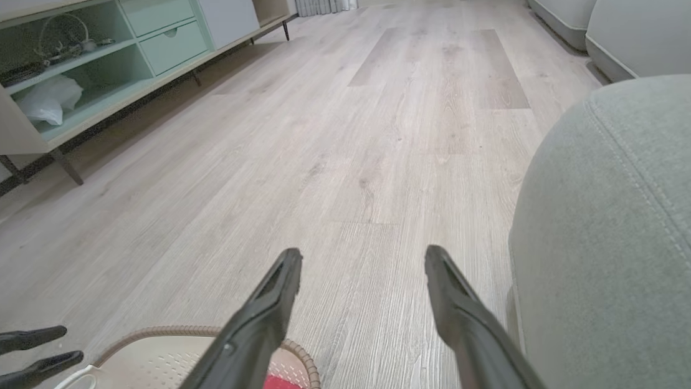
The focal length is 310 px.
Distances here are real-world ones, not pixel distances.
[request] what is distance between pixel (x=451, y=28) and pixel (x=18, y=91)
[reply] Approximately 213.2cm.
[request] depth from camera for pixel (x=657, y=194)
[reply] 17.9cm from the camera.
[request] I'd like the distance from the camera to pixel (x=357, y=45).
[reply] About 200.9cm.
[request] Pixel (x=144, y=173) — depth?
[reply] Roughly 108.1cm.
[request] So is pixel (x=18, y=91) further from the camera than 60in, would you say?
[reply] No.
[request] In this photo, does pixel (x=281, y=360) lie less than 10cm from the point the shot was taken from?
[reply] No.
